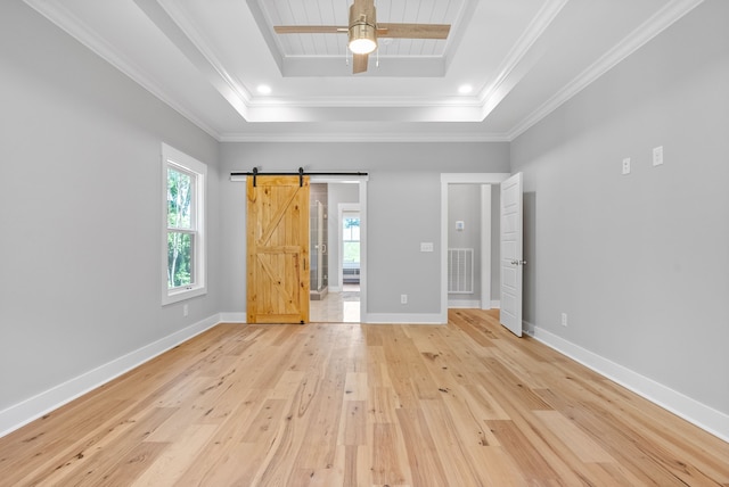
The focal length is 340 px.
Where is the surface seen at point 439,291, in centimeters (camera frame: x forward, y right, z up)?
(477, 105, -68)

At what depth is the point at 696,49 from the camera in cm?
208

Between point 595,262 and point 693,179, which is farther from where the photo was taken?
point 595,262

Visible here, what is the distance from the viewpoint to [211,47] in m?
3.00

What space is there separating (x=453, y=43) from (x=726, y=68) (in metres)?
1.98

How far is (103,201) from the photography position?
8.71 feet

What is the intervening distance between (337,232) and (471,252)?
11.2 ft

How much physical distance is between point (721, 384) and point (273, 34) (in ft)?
13.7

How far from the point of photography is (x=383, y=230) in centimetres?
477

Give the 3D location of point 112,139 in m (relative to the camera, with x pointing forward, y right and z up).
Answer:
(2.75, -2.04, 0.84)

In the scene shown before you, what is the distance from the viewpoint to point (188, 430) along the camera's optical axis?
1.98 metres

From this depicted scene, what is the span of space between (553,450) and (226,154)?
15.8ft

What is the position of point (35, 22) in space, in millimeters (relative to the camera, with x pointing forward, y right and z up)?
(2098, -2029, 1368)

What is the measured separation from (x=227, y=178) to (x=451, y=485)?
4.49m

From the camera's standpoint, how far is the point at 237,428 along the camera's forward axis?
2.00 meters

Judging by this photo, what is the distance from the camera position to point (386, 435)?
1.93m

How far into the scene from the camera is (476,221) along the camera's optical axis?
6008 mm

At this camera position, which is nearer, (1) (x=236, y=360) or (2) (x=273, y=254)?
(1) (x=236, y=360)

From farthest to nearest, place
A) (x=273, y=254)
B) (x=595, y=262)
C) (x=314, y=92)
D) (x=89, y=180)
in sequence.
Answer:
(x=273, y=254), (x=314, y=92), (x=595, y=262), (x=89, y=180)

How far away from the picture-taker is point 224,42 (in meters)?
2.95

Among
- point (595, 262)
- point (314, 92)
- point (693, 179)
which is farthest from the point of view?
point (314, 92)

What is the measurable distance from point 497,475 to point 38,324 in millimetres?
2772

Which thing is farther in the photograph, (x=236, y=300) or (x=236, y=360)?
(x=236, y=300)
